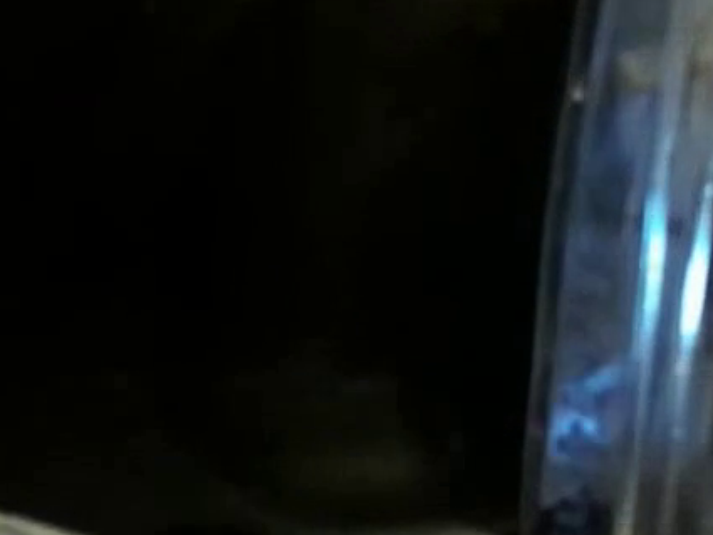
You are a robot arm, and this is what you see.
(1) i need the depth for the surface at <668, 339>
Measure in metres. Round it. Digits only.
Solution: 0.12
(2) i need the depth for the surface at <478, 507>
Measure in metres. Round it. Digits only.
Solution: 0.19
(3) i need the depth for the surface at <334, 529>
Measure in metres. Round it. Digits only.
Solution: 0.19
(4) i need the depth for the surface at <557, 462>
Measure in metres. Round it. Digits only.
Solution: 0.13
